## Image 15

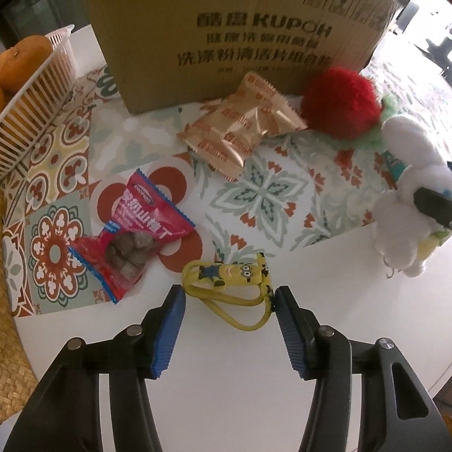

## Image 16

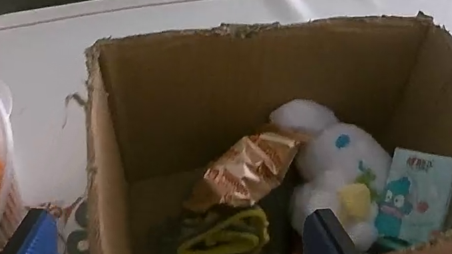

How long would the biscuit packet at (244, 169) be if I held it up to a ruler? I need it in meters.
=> 0.080 m
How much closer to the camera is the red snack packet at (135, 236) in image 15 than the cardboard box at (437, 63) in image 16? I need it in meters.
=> 0.120 m
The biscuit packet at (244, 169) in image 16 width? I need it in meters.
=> 0.037 m
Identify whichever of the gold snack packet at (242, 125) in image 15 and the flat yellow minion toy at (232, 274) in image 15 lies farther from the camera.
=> the gold snack packet
